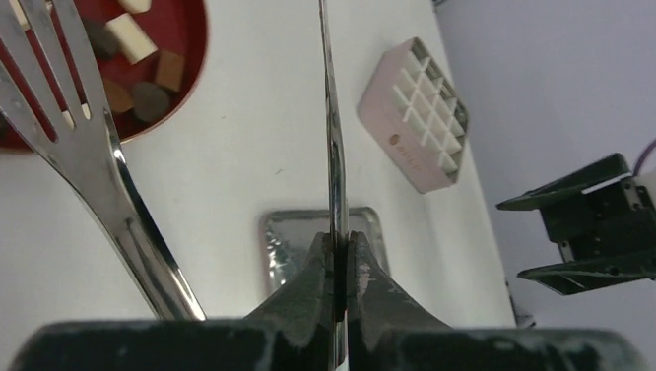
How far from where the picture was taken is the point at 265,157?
1.488 feet

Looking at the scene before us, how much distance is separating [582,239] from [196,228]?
371mm

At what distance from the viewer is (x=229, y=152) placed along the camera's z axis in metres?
0.42

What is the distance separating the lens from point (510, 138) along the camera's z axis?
867 millimetres

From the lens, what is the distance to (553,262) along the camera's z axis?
820 millimetres

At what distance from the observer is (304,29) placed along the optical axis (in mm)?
554

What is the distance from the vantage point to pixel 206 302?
0.37m

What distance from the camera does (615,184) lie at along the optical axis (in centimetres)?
39.2

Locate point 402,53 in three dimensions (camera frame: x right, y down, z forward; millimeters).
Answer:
(113, -200, 636)

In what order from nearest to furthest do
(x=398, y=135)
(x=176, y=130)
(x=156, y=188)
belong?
(x=156, y=188)
(x=176, y=130)
(x=398, y=135)

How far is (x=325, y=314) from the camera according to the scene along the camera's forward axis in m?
0.08

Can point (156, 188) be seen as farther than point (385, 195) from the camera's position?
No

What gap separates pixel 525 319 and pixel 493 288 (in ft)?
0.50

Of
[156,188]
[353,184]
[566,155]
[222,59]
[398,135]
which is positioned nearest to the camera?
[156,188]

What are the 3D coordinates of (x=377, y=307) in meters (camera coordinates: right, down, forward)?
(0.009, 0.023, 0.079)

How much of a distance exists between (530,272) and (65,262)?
37.9 centimetres

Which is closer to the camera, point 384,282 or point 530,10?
point 384,282

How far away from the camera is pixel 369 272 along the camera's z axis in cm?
10.1

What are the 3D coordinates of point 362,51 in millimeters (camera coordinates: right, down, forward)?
(54, -204, 644)

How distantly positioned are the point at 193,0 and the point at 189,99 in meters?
0.10

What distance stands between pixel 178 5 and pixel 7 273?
0.899 feet

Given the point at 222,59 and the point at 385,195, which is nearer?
the point at 222,59

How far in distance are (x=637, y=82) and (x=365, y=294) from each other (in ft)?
2.78
